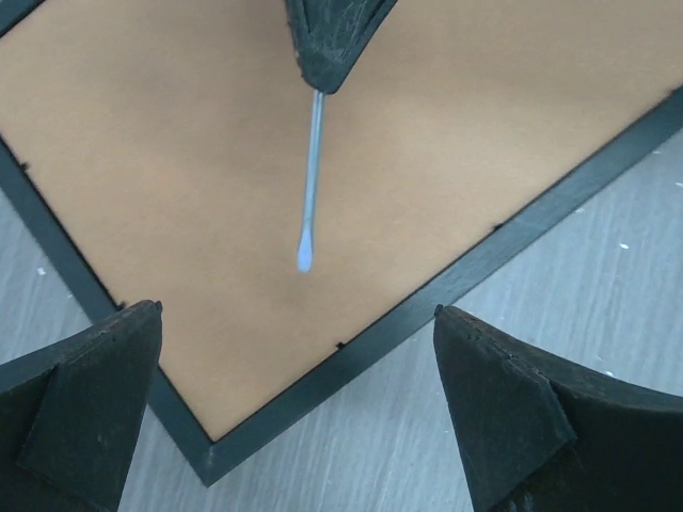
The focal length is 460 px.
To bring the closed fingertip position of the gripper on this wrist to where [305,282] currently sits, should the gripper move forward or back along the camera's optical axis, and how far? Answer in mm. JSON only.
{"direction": "forward", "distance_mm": 130}

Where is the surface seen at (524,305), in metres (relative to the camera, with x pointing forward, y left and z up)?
(0.293, -0.112, -0.031)

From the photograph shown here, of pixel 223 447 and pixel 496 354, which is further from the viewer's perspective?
pixel 223 447

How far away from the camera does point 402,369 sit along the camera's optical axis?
292 millimetres

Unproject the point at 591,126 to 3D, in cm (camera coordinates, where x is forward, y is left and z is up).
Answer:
(28.8, -14.9, 7.8)

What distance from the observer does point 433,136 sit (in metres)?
0.285

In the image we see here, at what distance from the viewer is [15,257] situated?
30.5 centimetres

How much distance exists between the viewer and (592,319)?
291 millimetres

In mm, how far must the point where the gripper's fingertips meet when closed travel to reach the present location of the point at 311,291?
130

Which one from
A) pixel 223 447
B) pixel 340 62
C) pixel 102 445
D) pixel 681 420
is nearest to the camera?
pixel 681 420

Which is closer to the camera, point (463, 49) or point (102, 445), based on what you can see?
point (102, 445)

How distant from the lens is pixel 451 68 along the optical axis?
0.950ft

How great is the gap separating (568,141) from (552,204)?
4.0 cm

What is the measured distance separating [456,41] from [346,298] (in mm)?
173

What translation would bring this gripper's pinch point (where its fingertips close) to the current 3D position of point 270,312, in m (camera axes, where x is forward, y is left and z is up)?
(0.130, 0.029, -0.015)

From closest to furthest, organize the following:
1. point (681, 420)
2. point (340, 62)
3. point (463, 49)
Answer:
1. point (681, 420)
2. point (340, 62)
3. point (463, 49)

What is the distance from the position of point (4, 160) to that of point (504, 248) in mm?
327

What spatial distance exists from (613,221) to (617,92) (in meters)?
0.077

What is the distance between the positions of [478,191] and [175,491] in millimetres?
270

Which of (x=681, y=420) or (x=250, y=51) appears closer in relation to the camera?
(x=681, y=420)

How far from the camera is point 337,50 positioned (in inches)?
6.08

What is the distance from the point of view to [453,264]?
0.279m

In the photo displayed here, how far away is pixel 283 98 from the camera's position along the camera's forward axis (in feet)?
0.946

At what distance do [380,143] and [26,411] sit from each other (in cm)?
24.4

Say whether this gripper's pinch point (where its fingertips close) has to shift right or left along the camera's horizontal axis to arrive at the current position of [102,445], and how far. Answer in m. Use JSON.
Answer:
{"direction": "left", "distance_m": 0.041}

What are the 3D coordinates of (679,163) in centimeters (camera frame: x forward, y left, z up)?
(29.6, -20.5, 5.6)

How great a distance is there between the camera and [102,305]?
0.912 feet
